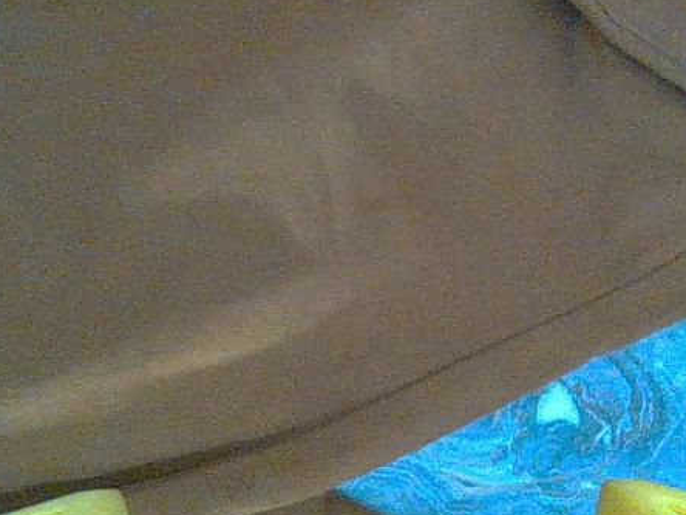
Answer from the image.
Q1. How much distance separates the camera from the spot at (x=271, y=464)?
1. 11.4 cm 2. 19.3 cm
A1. 2. 19.3 cm

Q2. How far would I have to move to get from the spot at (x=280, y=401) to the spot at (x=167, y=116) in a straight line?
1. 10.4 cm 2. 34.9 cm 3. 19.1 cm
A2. 1. 10.4 cm

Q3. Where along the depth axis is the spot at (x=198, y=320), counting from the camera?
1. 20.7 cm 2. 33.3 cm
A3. 1. 20.7 cm

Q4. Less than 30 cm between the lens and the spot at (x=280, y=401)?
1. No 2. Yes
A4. 2. Yes

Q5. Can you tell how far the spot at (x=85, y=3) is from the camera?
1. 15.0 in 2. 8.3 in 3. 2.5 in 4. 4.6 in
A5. 2. 8.3 in

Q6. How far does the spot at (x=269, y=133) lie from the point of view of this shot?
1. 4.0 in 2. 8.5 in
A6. 2. 8.5 in

